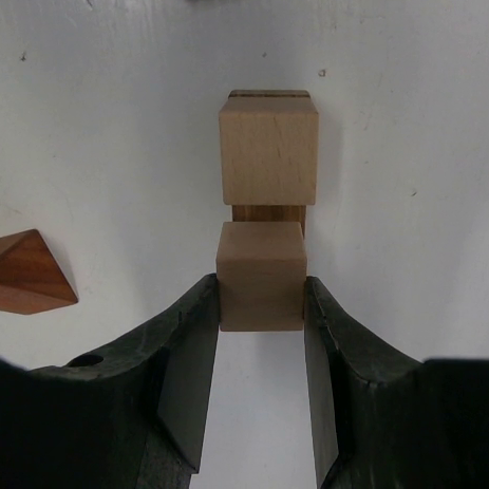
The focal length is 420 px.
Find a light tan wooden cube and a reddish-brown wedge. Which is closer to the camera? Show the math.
Light tan wooden cube: at (261, 259), depth ~ 13.5 cm
Reddish-brown wedge: at (5, 271), depth ~ 16.2 cm
Comparison: 13.5 < 16.2
Answer: light tan wooden cube
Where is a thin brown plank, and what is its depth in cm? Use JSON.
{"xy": [268, 213], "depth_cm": 14.8}
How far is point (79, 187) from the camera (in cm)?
17.6
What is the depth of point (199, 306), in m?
0.110
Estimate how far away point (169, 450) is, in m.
0.081
